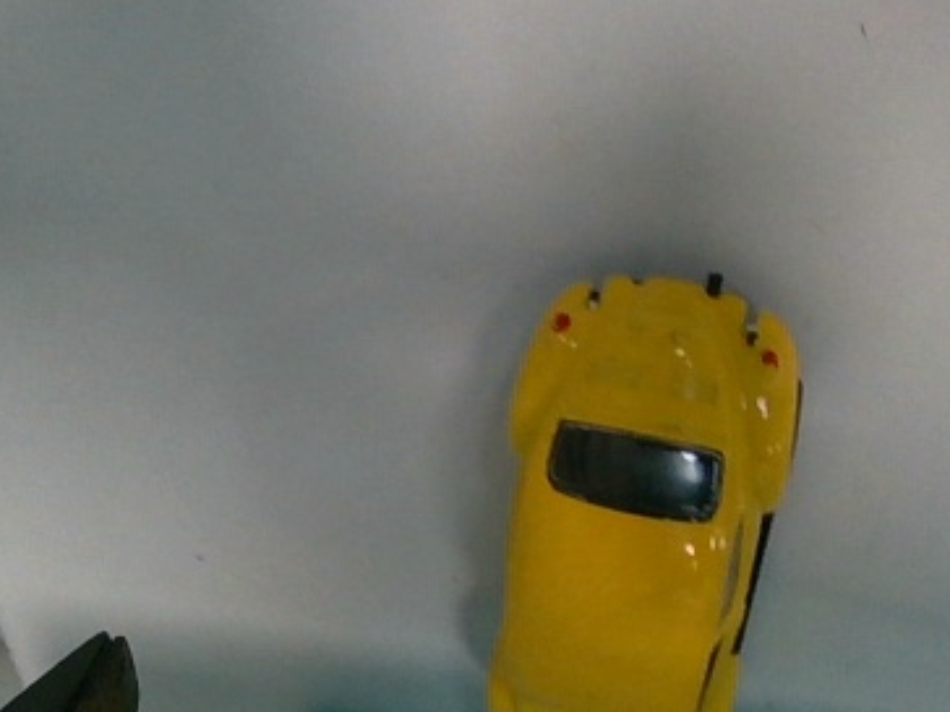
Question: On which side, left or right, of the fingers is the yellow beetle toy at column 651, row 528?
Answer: right

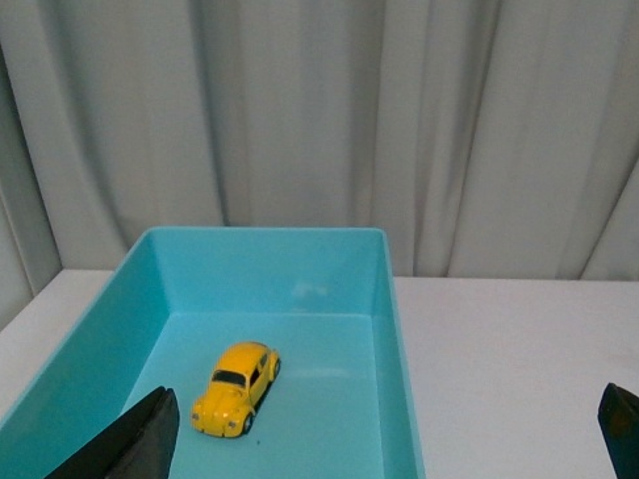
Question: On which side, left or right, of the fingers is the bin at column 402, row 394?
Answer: right

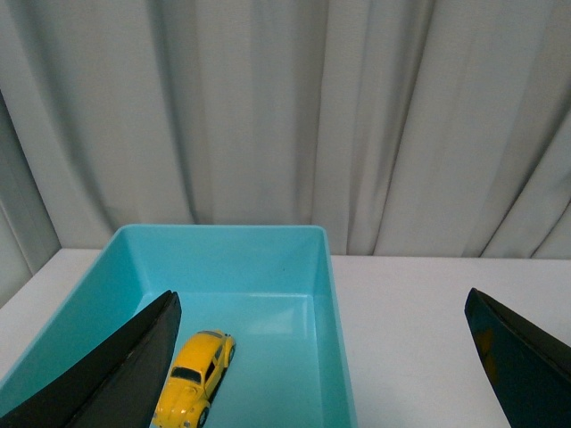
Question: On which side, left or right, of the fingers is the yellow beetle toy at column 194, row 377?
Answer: left

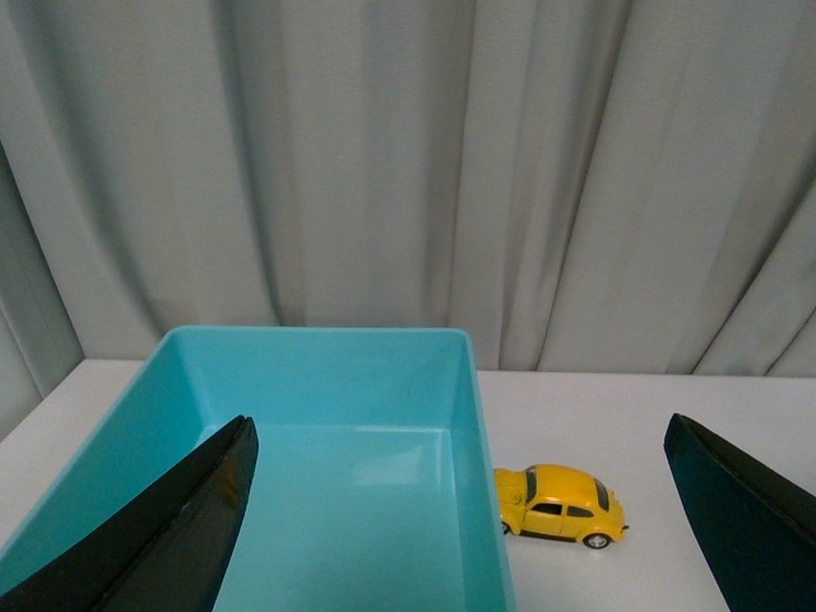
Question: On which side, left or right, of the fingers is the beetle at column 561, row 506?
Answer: right

